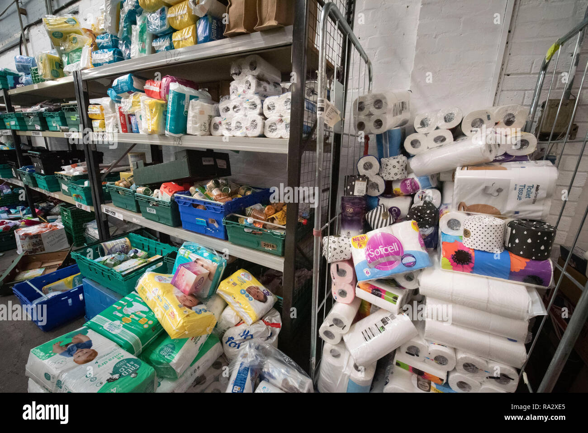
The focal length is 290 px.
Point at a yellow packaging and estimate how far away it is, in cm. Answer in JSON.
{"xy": [174, 307], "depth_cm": 105.1}
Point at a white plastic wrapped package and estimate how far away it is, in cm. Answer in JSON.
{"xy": [82, 356], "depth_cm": 92.7}
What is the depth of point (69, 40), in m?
1.725
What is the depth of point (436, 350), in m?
0.965
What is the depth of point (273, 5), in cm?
91.8
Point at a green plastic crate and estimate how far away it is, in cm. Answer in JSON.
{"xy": [113, 275], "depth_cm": 133.4}
